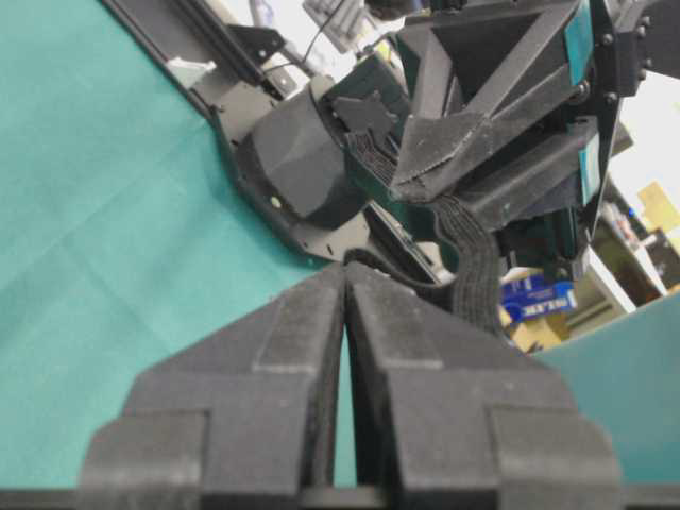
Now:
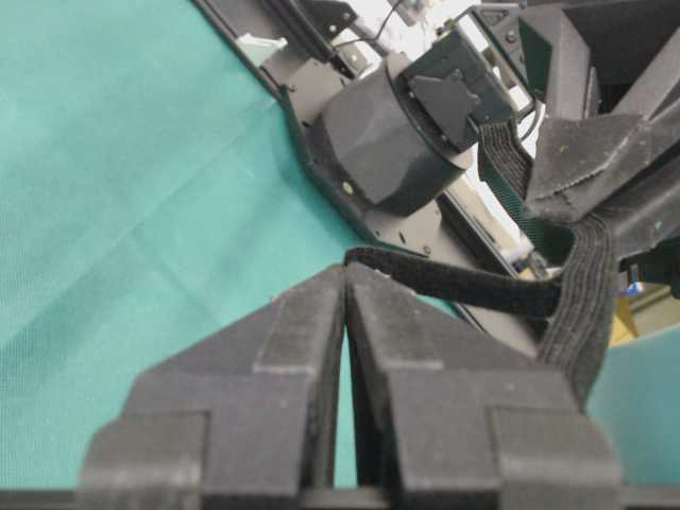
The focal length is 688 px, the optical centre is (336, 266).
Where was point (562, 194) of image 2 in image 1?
[418, 179]
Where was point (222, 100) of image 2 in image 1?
[153, 119]
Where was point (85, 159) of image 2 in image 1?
[16, 173]
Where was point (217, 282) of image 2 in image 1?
[147, 289]
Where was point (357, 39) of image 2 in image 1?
[287, 63]
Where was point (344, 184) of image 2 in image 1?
[273, 199]
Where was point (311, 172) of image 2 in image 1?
[241, 188]
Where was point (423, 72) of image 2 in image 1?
[345, 94]
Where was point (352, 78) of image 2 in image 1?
[280, 99]
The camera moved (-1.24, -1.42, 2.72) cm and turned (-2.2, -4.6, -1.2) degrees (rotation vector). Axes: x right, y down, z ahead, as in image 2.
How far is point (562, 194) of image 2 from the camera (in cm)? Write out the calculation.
Same point in image 1: (418, 179)
Lens distortion: small
Corrected for the turn = (418, 179) rotated by (2.2, 4.6, 1.2) degrees = (477, 153)
Shift in x = 477 - 562 = -85 px
Pixels from centre = 477 - 336 = 141 px
Depth = (focal length · move right - pixels from centre · move ahead) / shift = (688 · (-1.24) - 141 · 2.72) / (-85) = (-853.12 - 383.52) / (-85) = -1236.64 / (-85) = 14.5 cm
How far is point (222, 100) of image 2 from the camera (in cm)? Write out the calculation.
Same point in image 1: (153, 119)
Lens distortion: small
Corrected for the turn = (153, 119) rotated by (2.2, 4.6, 1.2) degrees = (213, 91)
Shift in x = 213 - 222 = -9 px, too small to triangulate
Depth ≈ 54.6 cm
